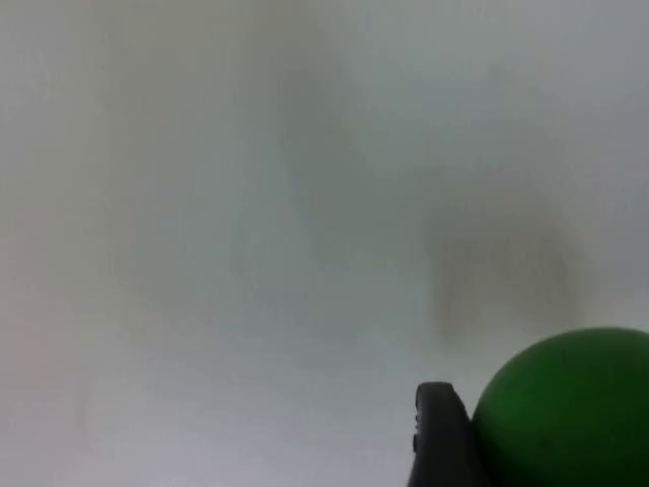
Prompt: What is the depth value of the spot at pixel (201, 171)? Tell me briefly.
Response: It's 14.6 cm away.

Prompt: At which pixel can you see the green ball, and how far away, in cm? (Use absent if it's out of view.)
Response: (570, 407), 9.3 cm

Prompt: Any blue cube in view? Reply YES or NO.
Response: NO

